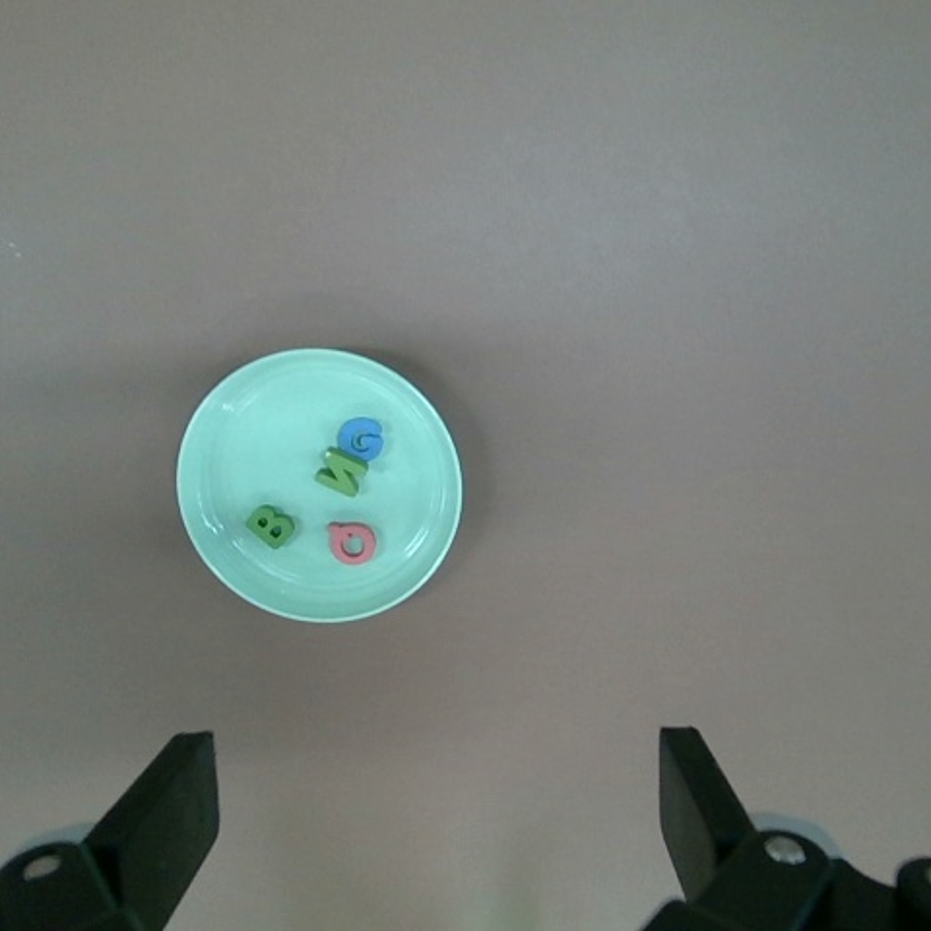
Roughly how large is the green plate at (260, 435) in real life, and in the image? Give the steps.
Real size ~ 19.8 cm
Edges: (177, 485), (460, 485)
Apparent size = 460 - 177 = 283 px
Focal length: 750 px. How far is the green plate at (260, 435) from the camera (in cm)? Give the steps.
Depth = focal length * real size / apparent size = 750 * 19.8 / 283 = 52.5 cm
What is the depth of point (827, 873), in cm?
9.9
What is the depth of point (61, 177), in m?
0.49
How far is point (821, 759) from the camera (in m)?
0.62
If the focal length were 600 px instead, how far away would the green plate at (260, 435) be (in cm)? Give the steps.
Depth = focal length * real size / apparent size = 600 * 19.8 / 283 = 42.0 cm
